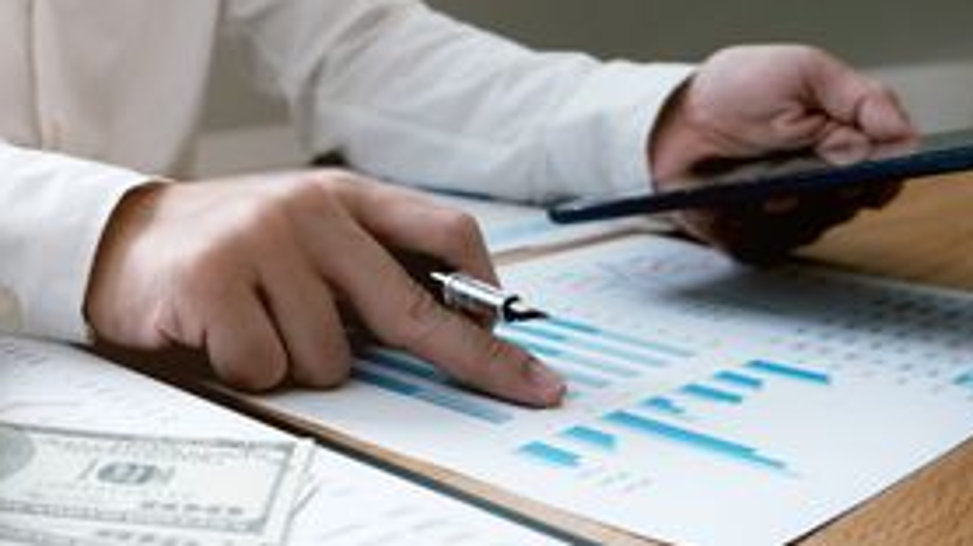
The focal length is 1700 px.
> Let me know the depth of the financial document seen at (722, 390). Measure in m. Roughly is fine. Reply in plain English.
The estimated depth of the financial document seen at (722, 390) from the camera is 0.56 m.
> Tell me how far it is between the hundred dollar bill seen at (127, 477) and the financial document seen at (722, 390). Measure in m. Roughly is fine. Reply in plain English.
The distance of the hundred dollar bill seen at (127, 477) from the financial document seen at (722, 390) is about 0.21 m.
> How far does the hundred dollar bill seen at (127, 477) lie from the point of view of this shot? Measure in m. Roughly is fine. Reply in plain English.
The distance between the camera and the hundred dollar bill seen at (127, 477) comes out to 0.46 m.
